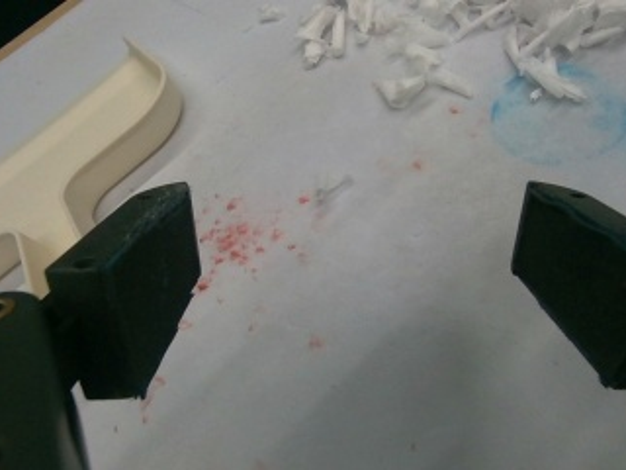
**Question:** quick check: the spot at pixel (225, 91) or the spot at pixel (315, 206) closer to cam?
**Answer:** Of the spot at pixel (225, 91) and the spot at pixel (315, 206), the camera is closer to the spot at pixel (315, 206).

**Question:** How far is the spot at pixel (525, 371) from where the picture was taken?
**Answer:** The spot at pixel (525, 371) lies at roughly 4.4 inches from the camera.

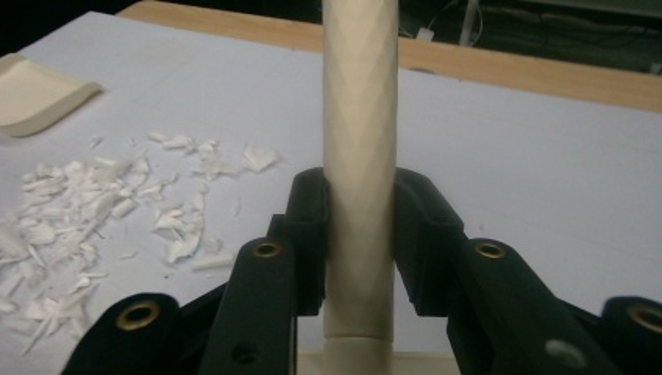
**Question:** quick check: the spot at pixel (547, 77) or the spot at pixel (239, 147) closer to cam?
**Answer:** Of the spot at pixel (547, 77) and the spot at pixel (239, 147), the camera is closer to the spot at pixel (239, 147).

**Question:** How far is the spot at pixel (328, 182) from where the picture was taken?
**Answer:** The spot at pixel (328, 182) lies at roughly 3.7 inches from the camera.

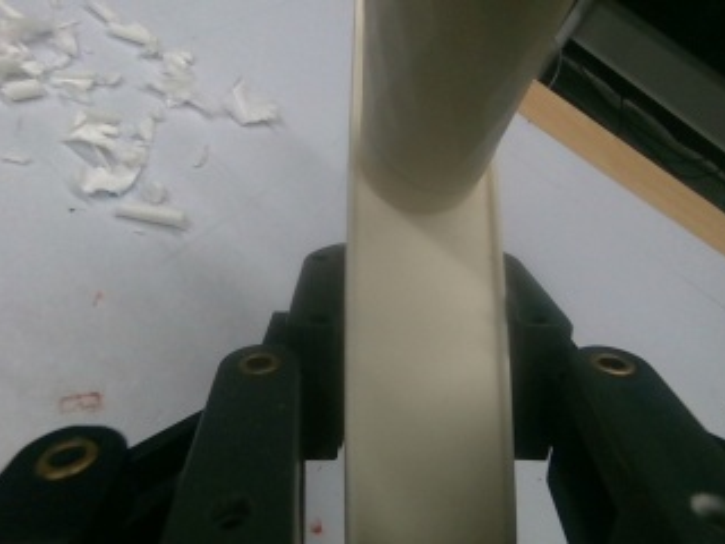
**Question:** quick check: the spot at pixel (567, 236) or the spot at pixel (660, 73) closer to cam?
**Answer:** Of the spot at pixel (567, 236) and the spot at pixel (660, 73), the camera is closer to the spot at pixel (567, 236).

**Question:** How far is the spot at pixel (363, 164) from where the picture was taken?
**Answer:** The spot at pixel (363, 164) lies at roughly 3.7 inches from the camera.

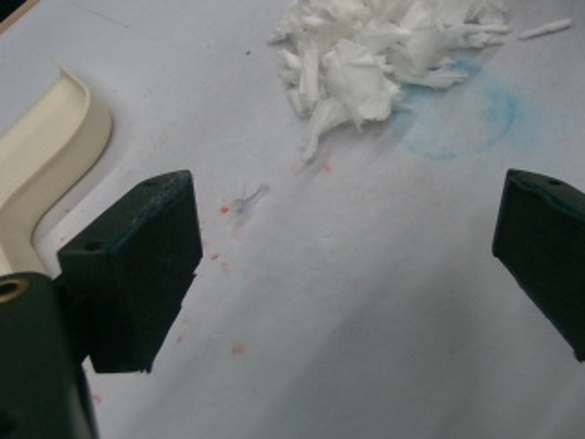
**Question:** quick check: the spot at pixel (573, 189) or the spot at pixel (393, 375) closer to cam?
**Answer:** Of the spot at pixel (573, 189) and the spot at pixel (393, 375), the camera is closer to the spot at pixel (573, 189).

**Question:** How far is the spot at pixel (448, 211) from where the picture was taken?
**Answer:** The spot at pixel (448, 211) lies at roughly 5.1 inches from the camera.

